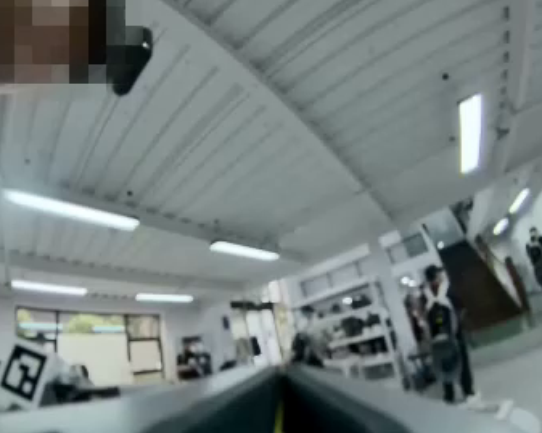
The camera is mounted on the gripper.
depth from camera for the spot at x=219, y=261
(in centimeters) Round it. about 453 centimeters
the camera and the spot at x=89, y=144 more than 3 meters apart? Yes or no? no
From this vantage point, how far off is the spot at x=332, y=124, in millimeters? about 2182 millimeters
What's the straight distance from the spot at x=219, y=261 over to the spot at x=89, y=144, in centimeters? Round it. about 318 centimeters
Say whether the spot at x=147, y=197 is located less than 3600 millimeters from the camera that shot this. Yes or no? yes
